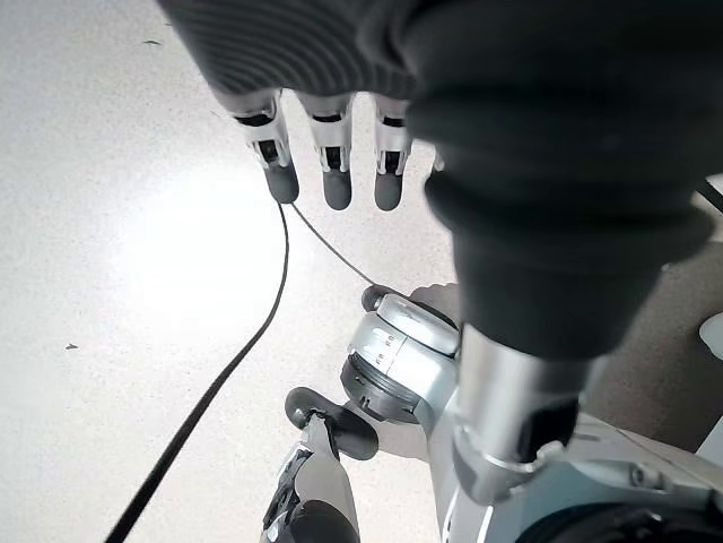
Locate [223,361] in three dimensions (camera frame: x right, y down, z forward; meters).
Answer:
(-0.256, 0.117, 0.663)

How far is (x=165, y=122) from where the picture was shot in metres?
0.648

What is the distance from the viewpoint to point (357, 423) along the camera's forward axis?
2.149ft

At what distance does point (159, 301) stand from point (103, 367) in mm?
177

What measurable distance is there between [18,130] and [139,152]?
25.4cm

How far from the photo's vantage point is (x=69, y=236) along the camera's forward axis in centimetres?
68.0

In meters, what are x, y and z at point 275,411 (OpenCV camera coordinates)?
(-0.156, 0.210, 0.660)

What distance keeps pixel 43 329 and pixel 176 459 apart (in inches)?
14.54

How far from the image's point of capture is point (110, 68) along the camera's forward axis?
654mm

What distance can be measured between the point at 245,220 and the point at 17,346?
1.759 ft

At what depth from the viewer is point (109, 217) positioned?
26.37 inches

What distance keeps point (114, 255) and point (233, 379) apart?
1.078 feet

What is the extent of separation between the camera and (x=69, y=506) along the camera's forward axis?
2.328 feet

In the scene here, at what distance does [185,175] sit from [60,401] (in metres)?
0.514

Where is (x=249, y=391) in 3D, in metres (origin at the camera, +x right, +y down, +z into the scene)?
(-0.206, 0.174, 0.663)

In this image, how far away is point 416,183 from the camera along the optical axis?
2.037ft

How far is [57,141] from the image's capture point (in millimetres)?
672

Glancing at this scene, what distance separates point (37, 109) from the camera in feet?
2.204
